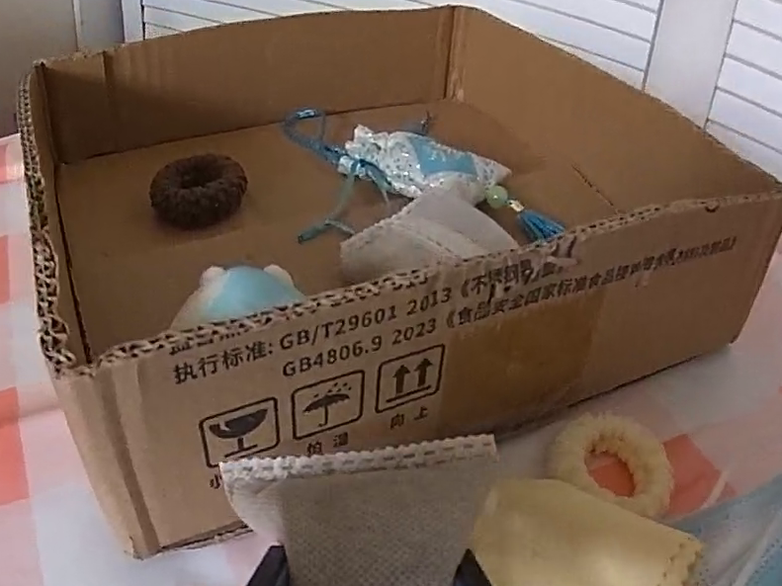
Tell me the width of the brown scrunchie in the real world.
4 centimetres.
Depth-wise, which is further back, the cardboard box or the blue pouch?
The blue pouch.
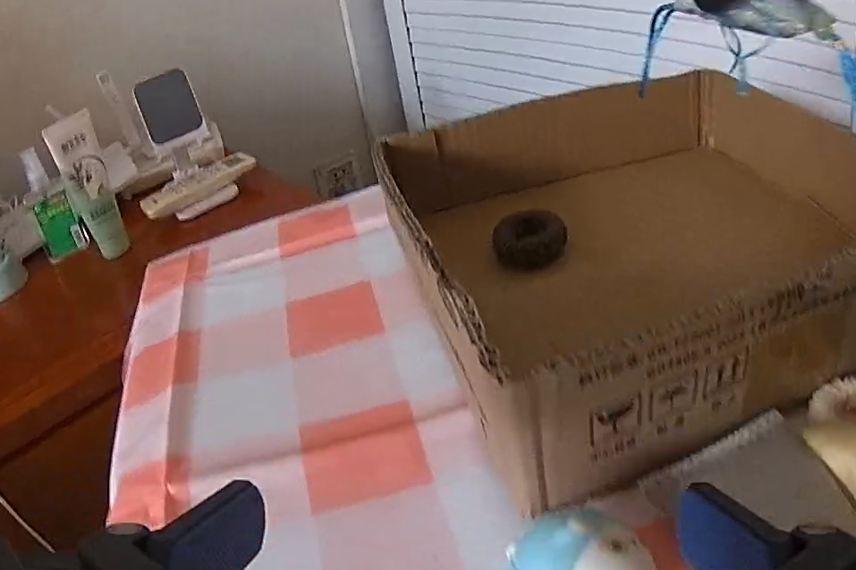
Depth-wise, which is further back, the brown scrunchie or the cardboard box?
The brown scrunchie.
